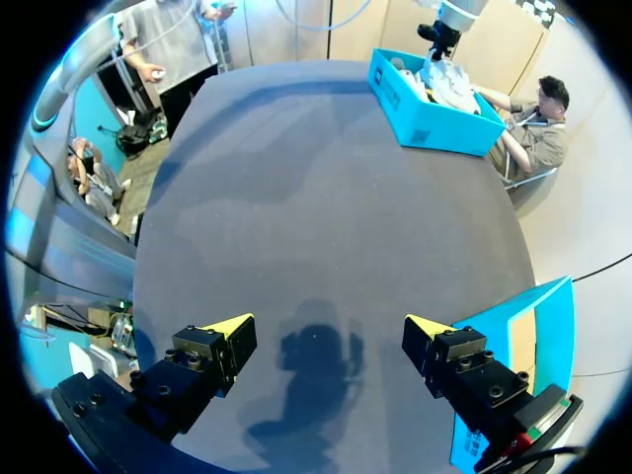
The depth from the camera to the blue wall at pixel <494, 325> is 0.304 metres.
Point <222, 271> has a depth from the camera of 0.327 metres.
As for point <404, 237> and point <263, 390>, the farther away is point <404, 237>.
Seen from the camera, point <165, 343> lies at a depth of 0.269 metres.
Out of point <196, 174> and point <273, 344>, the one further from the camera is point <196, 174>.
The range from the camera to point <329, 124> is 0.459 metres.
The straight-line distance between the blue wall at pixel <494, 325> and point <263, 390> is 0.454 metres.
